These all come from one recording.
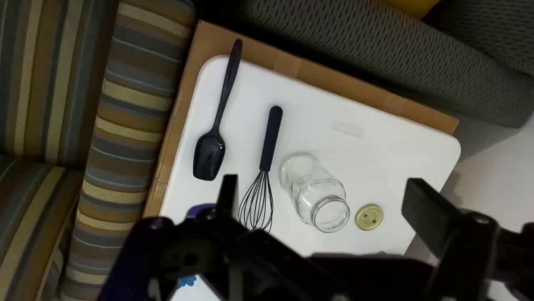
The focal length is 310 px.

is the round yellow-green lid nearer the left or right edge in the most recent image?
right
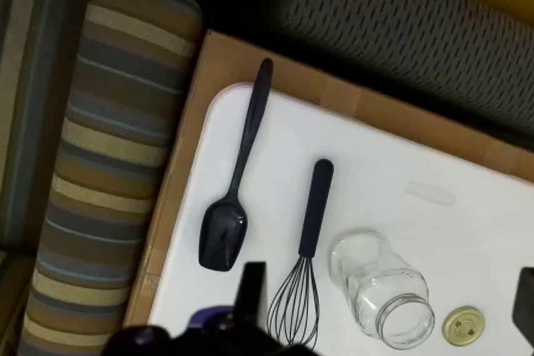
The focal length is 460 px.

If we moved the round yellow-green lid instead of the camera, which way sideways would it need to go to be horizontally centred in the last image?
left
